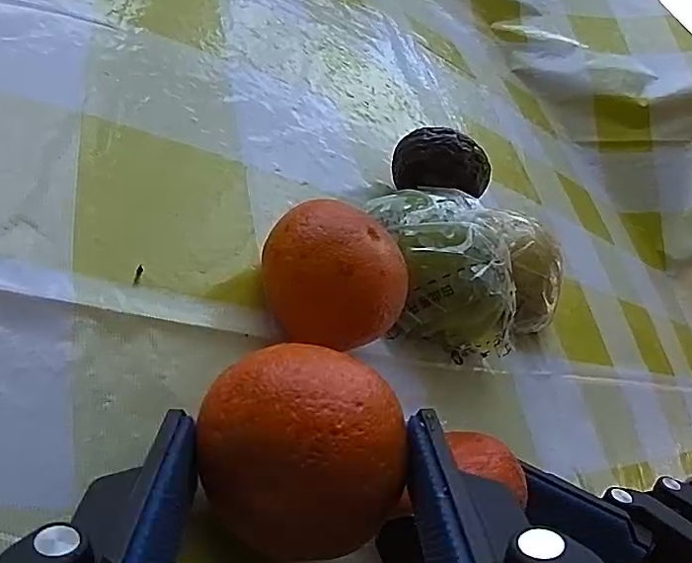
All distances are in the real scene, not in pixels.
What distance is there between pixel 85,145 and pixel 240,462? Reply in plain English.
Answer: It comes to 10.0 centimetres.
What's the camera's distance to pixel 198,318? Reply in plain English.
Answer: It's roughly 15.0 centimetres from the lens.
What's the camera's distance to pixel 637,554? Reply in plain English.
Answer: 13.9 centimetres from the camera.
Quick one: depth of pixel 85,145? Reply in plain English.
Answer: Its depth is about 15.4 centimetres.
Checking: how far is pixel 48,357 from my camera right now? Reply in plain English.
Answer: The camera is 11.8 centimetres from pixel 48,357.
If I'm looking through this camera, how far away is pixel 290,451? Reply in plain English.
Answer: Close to 10.4 centimetres.
